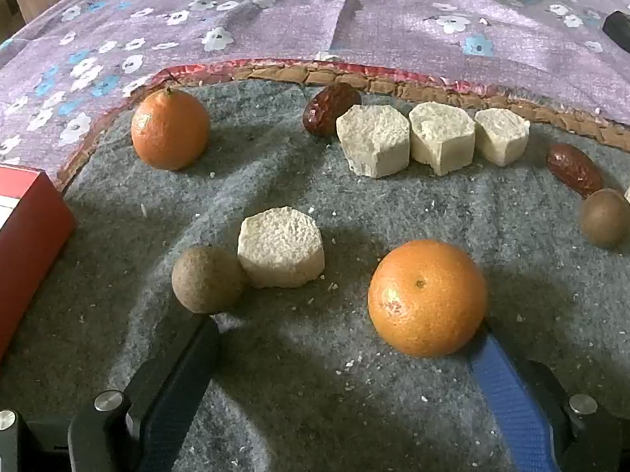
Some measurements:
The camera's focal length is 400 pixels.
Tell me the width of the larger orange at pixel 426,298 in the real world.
3.3 centimetres

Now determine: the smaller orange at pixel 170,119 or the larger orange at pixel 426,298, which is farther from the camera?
the smaller orange

